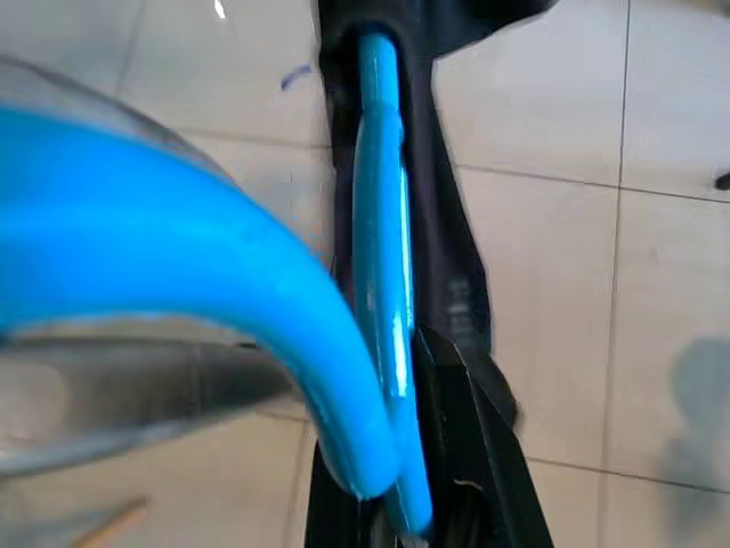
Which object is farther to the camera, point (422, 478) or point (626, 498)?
point (626, 498)

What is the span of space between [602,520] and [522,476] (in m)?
0.95

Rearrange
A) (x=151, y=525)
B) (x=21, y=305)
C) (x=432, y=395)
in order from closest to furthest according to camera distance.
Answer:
(x=21, y=305), (x=432, y=395), (x=151, y=525)

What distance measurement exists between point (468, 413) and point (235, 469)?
0.86m

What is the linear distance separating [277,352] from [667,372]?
996 mm

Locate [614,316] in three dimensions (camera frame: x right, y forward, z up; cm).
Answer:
(47.4, 88.1, -9.0)

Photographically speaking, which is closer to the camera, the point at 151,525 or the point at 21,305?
the point at 21,305

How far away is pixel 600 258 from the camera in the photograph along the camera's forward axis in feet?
2.95

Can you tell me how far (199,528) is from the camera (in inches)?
32.04

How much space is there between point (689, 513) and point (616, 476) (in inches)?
4.89

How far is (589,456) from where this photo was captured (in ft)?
2.77

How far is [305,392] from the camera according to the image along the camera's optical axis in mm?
61

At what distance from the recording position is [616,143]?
3.096 feet

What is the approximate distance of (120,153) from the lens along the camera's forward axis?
0.05m

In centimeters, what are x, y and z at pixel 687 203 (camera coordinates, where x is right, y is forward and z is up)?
(63.4, 91.2, 12.8)

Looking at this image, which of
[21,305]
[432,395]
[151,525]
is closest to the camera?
[21,305]

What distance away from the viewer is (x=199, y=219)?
0.05 metres

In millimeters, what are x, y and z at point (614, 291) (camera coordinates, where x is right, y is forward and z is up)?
(477, 887, -43)

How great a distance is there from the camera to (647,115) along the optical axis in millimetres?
953

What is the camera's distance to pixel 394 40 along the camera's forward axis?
0.314ft
